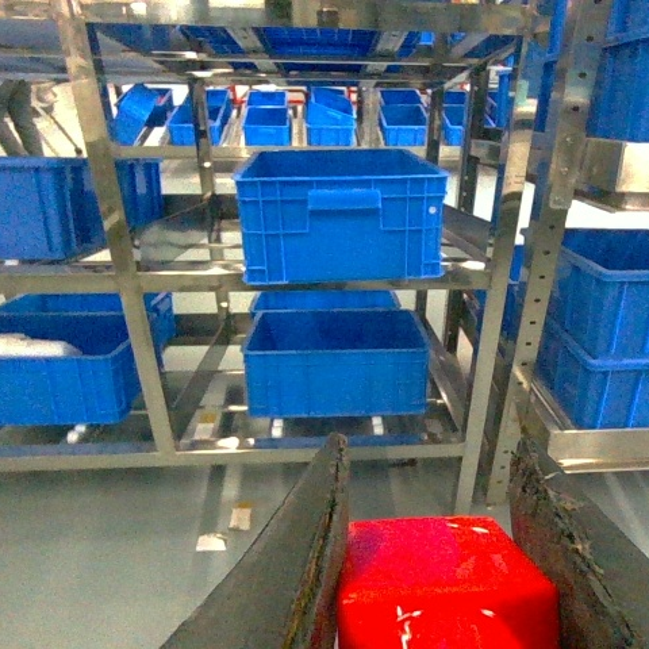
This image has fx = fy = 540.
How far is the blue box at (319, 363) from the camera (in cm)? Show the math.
True size ≈ 39.8 cm
Edge pixels: (245, 365), (428, 362)
Size in pixels = √((428 − 245)² + (365 − 362)²) = 183 px
Depth = focal length × true size ÷ size in pixels = 540 × 39.8 ÷ 183 = 117.4 cm
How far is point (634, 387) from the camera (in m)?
1.030
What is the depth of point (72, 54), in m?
0.776
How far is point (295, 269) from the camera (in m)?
0.830
